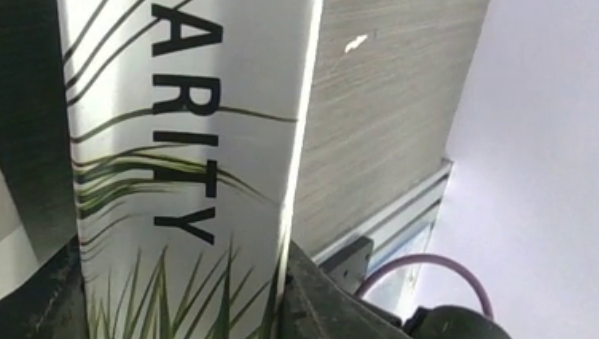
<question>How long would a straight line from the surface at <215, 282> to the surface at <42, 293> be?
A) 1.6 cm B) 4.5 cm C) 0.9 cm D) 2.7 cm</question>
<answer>D) 2.7 cm</answer>
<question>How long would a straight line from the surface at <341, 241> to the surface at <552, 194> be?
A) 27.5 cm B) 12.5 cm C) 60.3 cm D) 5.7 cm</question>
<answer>A) 27.5 cm</answer>
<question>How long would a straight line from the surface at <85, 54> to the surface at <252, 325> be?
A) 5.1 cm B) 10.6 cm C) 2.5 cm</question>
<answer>A) 5.1 cm</answer>
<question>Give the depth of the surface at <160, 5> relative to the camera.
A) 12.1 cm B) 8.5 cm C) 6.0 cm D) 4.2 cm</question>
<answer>B) 8.5 cm</answer>
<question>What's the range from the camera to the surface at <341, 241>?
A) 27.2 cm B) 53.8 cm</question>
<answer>B) 53.8 cm</answer>
